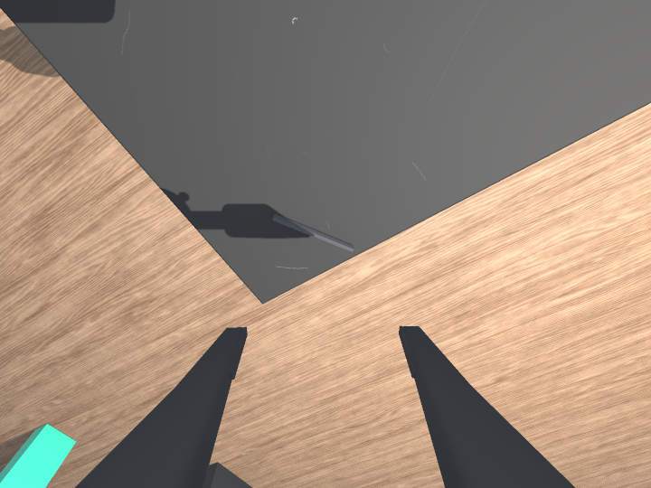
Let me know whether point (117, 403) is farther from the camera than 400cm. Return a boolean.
false
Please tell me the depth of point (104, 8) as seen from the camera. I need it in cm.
14
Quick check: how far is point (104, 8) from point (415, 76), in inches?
5
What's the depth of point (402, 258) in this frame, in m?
1.27
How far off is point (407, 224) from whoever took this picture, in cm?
19
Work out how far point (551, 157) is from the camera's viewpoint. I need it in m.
1.09
